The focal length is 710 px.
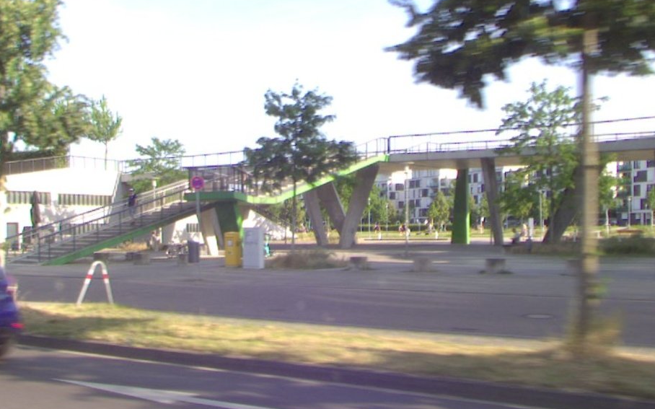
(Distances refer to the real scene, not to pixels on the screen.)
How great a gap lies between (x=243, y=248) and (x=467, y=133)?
24.7 metres

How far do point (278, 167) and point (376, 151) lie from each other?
2155 centimetres

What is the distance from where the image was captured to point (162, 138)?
51639 mm

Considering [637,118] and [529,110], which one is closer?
[529,110]

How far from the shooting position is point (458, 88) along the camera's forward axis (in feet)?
30.9

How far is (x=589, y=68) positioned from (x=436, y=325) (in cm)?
624

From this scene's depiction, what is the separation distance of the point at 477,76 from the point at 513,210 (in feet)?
96.0

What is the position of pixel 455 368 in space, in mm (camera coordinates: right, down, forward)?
(1349, 1675, 7573)

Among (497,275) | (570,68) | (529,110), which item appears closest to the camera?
(570,68)

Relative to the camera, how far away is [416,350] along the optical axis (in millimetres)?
8763

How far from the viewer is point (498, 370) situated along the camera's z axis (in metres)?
7.40

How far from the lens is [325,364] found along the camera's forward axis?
788 cm

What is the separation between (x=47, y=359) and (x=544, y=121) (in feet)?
119

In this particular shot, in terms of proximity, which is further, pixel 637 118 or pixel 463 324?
pixel 637 118

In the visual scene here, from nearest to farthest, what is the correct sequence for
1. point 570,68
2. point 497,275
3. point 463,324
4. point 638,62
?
point 638,62 < point 570,68 < point 463,324 < point 497,275

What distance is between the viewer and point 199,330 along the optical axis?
400 inches

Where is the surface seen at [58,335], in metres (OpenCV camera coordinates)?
(-3.87, 1.80, 9.85)

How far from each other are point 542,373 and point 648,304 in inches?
368

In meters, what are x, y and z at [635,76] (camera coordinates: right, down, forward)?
(3.82, -1.53, 9.22)

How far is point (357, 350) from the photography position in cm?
859

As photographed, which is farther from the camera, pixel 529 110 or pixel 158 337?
pixel 529 110

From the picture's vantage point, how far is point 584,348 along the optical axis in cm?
776

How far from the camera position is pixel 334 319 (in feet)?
45.8
